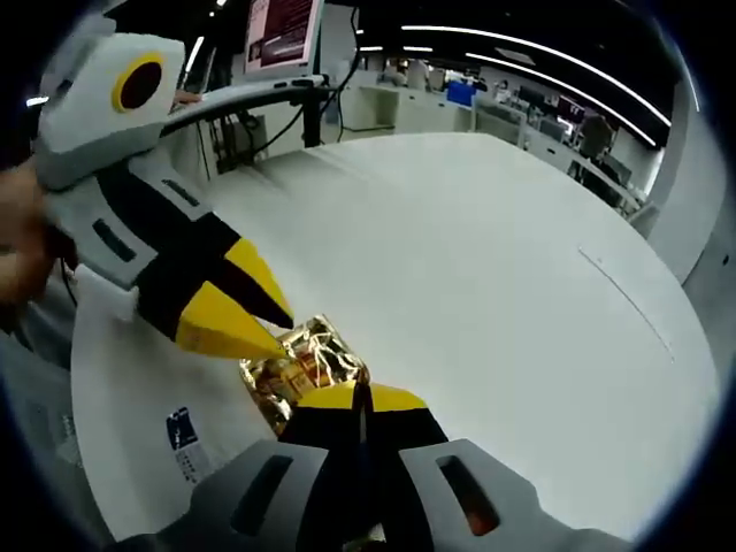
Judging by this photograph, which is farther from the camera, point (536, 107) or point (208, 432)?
point (536, 107)

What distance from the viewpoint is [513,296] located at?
0.178 meters

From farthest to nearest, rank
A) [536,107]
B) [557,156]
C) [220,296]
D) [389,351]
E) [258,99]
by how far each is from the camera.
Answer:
[536,107]
[557,156]
[258,99]
[389,351]
[220,296]

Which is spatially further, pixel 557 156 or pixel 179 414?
pixel 557 156

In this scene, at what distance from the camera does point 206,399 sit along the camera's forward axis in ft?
0.353

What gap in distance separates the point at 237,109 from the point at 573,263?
1.487 ft

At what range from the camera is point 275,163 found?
0.337 meters

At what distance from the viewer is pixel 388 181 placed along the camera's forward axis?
11.97 inches

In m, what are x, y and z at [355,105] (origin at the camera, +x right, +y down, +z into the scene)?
(-0.109, -2.337, 2.715)

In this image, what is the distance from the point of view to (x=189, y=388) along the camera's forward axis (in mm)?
110

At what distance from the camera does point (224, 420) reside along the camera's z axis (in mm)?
102

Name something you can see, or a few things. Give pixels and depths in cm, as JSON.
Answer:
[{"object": "crinkly gold packet", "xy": [301, 368], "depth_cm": 13.1}, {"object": "white table", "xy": [496, 263], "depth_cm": 20.5}]

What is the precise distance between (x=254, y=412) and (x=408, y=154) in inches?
17.08

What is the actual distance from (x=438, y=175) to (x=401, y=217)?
154 mm

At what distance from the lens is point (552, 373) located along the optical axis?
12.8 centimetres

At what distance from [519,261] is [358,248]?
6.39 inches

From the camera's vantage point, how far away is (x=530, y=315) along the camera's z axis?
16.4 cm

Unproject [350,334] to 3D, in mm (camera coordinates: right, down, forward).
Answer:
(-9, 35, 149)
